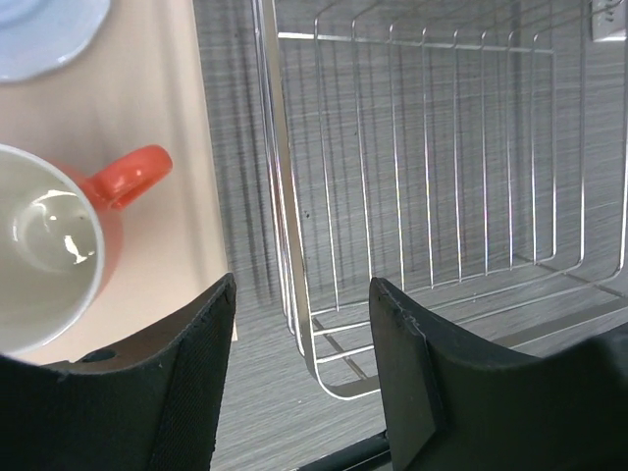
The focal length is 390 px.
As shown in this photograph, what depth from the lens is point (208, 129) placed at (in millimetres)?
249

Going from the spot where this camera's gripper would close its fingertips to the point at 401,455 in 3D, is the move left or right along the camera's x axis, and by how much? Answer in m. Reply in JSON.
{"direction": "right", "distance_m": 0.026}

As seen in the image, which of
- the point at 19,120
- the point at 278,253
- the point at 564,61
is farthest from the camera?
the point at 564,61

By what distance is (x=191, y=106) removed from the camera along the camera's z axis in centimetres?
24.5

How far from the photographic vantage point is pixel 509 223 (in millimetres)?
378

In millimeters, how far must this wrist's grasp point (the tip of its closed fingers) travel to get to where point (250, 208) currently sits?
144

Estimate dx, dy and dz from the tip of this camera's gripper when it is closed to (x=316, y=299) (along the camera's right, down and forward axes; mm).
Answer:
(5, 31, 158)

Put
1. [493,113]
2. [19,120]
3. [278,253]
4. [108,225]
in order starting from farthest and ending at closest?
[493,113] > [278,253] > [19,120] > [108,225]

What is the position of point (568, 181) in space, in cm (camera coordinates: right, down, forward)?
(26.9, -6.0, 40.4)

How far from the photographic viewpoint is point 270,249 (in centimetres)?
28.9

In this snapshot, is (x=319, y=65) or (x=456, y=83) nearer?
(x=319, y=65)

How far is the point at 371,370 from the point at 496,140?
0.242 meters

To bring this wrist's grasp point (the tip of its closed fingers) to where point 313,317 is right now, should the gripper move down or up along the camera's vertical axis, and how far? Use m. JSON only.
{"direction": "down", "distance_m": 0.046}

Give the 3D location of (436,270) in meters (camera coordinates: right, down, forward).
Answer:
(0.110, 0.030, 0.350)

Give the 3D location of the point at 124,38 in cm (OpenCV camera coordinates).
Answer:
(-11.5, -12.0, 23.0)

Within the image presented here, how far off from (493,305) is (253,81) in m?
0.304

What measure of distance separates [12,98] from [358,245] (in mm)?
247

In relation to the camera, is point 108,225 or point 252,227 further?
point 252,227

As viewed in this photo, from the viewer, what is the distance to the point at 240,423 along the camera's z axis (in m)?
0.293

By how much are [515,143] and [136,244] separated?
0.348 metres

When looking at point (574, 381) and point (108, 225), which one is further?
point (108, 225)

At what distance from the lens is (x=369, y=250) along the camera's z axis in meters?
0.321

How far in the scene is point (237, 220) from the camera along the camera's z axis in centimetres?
27.8

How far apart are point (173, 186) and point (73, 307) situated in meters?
0.106

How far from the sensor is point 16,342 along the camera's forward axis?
0.149m

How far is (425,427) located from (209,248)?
0.203 meters

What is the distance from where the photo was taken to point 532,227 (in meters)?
0.390
